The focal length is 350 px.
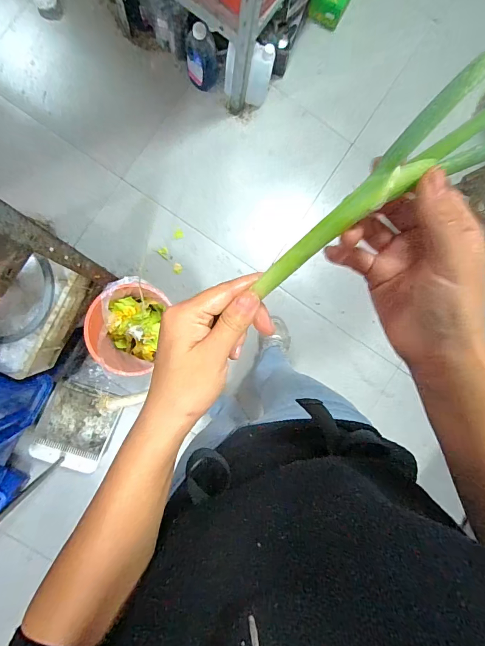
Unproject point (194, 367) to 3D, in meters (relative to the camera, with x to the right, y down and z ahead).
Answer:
(-0.031, 0.028, 0.224)

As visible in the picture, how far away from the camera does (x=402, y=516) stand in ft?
0.995

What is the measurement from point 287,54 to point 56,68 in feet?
2.642

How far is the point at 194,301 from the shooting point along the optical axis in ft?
0.766

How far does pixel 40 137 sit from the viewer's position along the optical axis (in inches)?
46.74

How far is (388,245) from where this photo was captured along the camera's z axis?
9.40 inches

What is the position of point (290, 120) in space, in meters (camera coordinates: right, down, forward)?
(0.170, -0.721, 1.255)

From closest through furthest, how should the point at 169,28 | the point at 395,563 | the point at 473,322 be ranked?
the point at 473,322 → the point at 395,563 → the point at 169,28

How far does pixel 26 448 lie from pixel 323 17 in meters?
1.783

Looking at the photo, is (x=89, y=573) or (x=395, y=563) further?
(x=395, y=563)

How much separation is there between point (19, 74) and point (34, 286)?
36.22 inches

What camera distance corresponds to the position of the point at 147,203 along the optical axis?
1.217m

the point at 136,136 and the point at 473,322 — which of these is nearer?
the point at 473,322

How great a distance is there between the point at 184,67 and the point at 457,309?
4.578ft

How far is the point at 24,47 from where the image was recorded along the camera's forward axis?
3.941 feet

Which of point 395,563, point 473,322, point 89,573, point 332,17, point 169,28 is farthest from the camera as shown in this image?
point 332,17

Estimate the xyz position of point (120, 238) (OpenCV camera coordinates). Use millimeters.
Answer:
(-420, -290, 1216)

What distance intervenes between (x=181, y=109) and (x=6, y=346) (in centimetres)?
103.0

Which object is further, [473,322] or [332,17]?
[332,17]

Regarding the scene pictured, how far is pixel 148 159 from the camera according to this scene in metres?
1.251

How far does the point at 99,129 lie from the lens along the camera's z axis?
4.099ft

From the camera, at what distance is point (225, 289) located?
0.782ft

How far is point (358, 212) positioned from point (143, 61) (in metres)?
1.489
